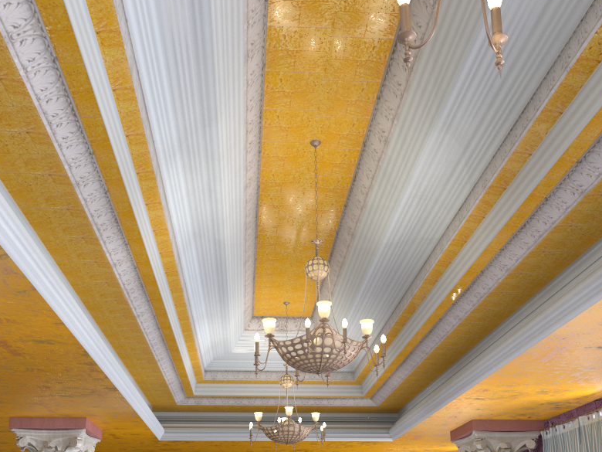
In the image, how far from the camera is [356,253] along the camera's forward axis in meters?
7.47

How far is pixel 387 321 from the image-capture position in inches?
329

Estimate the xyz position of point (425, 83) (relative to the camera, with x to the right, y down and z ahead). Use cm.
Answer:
(85, -94, 500)

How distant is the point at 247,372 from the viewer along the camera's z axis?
1050 centimetres

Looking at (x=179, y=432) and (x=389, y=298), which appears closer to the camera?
(x=389, y=298)

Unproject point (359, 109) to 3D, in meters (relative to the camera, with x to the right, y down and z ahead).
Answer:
(0.46, -0.90, 5.77)

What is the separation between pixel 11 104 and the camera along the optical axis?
3.73 metres

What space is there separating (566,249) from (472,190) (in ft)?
2.90

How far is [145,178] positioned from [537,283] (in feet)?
11.6

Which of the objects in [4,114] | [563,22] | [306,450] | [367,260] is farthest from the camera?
[306,450]

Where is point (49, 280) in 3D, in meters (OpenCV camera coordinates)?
(-1.75, 0.36, 4.62)

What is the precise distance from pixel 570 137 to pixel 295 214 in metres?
3.44

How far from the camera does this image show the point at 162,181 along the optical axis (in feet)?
17.6

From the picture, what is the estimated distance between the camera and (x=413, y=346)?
8136 millimetres

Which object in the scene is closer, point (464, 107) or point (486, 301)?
point (464, 107)

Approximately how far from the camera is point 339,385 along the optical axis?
1068 cm

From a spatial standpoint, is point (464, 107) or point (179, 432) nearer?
point (464, 107)

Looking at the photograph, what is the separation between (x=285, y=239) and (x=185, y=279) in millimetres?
1323

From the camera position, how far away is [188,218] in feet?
20.2

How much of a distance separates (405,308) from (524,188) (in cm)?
288

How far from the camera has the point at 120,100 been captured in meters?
4.21

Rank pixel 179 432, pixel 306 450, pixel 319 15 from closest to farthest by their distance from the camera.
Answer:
1. pixel 319 15
2. pixel 179 432
3. pixel 306 450

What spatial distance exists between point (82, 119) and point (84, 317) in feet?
6.66
